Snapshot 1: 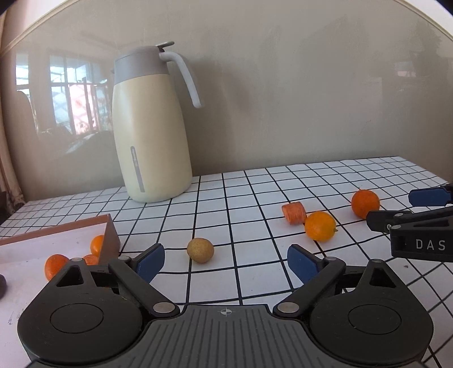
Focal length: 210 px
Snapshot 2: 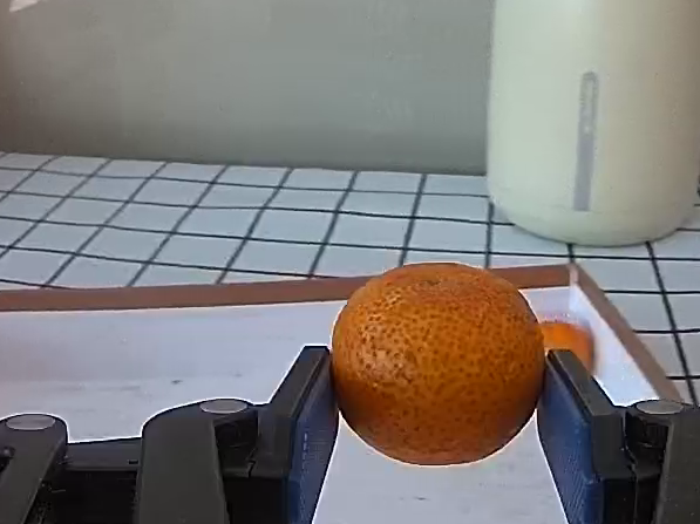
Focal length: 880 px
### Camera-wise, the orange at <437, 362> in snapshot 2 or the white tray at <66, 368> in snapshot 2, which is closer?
The orange.

